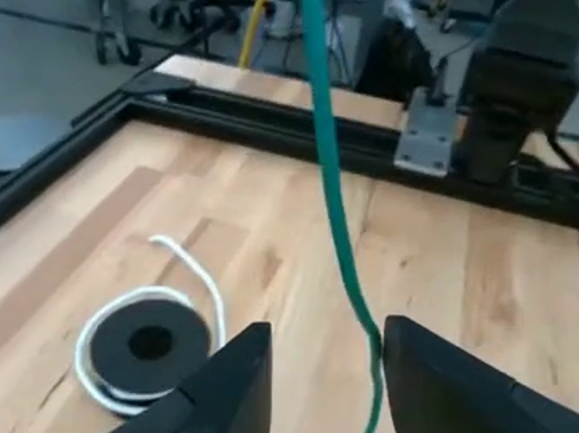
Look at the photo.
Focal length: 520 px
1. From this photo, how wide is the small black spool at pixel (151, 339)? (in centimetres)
6.7
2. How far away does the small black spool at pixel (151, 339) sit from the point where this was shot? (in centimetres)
30.4
